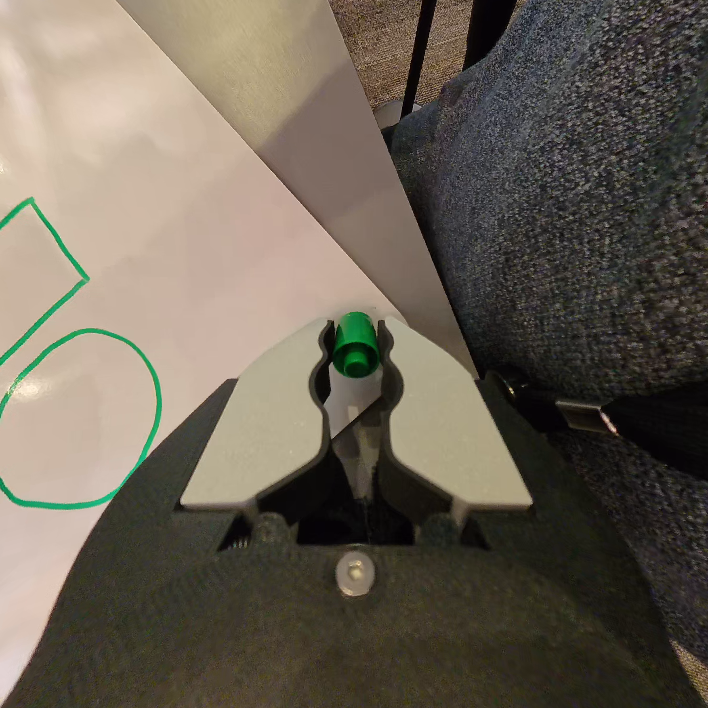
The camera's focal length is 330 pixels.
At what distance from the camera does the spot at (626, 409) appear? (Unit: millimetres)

Roughly 75 mm.

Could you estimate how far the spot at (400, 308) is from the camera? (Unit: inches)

Approximately 5.9 in.

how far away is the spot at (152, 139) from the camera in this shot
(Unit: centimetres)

15.5 cm.

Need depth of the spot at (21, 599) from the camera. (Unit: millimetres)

Approximately 134 mm.

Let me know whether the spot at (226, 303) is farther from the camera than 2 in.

yes

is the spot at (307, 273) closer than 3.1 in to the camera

no

